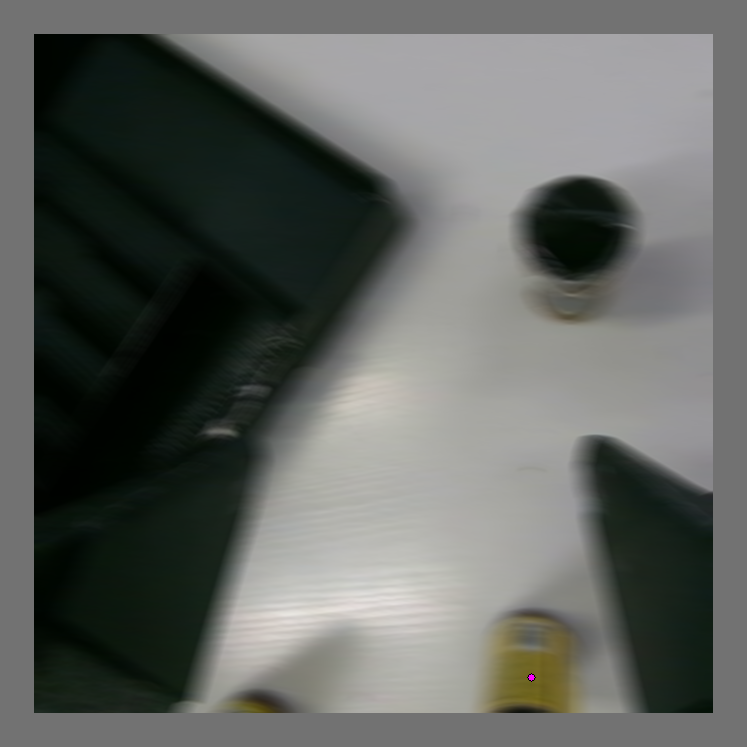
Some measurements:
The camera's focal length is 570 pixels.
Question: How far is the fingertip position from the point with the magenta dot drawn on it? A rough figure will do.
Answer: 140 mm.

